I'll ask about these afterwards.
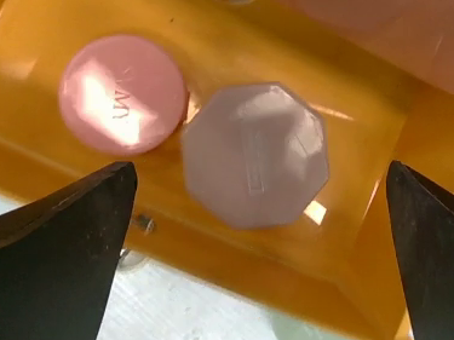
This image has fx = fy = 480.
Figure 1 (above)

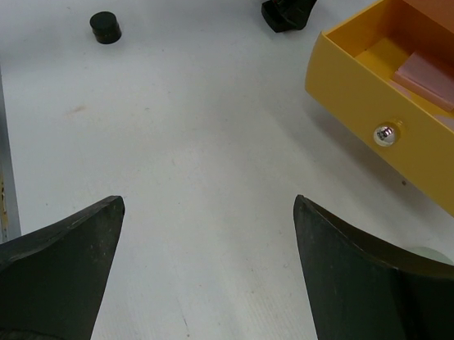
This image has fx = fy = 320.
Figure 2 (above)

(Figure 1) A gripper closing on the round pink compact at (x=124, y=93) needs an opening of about 5.5 centimetres.
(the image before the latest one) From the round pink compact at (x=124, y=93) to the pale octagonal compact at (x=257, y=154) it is 6.6 centimetres.
